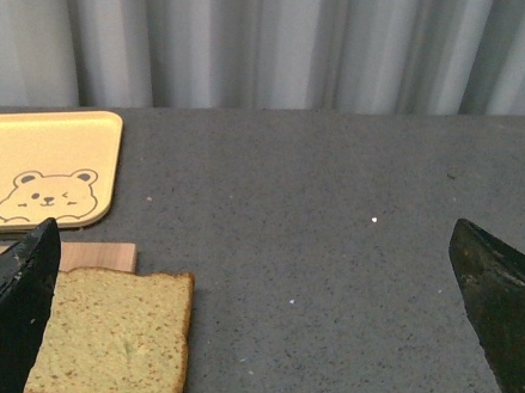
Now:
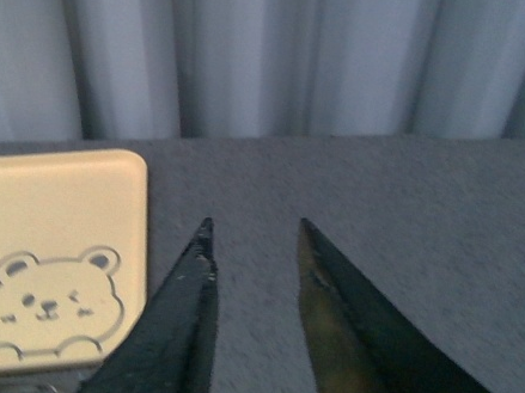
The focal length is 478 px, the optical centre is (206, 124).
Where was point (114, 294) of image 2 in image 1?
[92, 194]
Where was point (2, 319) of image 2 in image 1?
[18, 205]
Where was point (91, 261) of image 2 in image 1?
[78, 176]
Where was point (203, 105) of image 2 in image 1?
[170, 84]
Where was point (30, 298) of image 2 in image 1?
[36, 195]
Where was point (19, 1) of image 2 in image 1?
[36, 2]
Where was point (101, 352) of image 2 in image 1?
[80, 222]
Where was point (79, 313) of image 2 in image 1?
[68, 203]
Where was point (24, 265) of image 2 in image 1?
[33, 178]
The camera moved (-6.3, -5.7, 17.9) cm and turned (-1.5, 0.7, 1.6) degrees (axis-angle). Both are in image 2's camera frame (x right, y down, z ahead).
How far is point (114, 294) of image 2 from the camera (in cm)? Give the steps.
In image 1: (92, 194)
Lens distortion: small
Without the rotation = (92, 194) rotated by (1.5, -0.7, -1.6) degrees = (88, 185)
Disparity in y = 185 - 294 = -109 px
Pixels from centre = 185 - 124 = 61 px
Depth = (focal length * move down - pixels from centre * move ahead) / disparity = (478 * (-5.7) - 61 * 17.9) / (-109) = (-2724.6 - 1091.9) / (-109) = -3816.5 / (-109) = 35.0 cm
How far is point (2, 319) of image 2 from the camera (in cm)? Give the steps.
In image 1: (18, 205)
Lens distortion: small
Without the rotation = (18, 205) rotated by (1.5, -0.7, -1.6) degrees = (14, 198)
Disparity in y = 198 - 319 = -121 px
Pixels from centre = 198 - 124 = 74 px
Depth = (focal length * move down - pixels from centre * move ahead) / disparity = (478 * (-5.7) - 74 * 17.9) / (-121) = (-2724.6 - 1324.6) / (-121) = -4049.2 / (-121) = 33.5 cm
